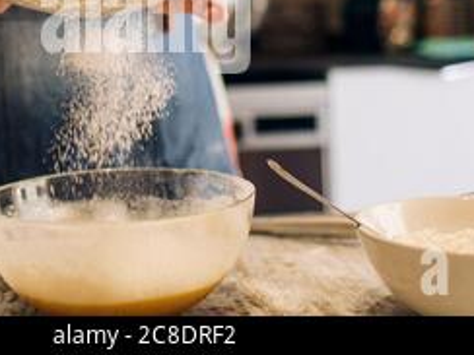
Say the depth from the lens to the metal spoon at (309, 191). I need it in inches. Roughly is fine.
47 in.
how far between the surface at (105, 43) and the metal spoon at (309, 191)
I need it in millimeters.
282 mm.
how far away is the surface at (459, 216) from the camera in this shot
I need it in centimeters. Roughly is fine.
119 cm.
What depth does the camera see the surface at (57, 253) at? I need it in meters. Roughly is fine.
1.07 m.
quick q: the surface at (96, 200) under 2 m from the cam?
Yes.
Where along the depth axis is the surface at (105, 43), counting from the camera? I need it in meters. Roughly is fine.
1.34 m.
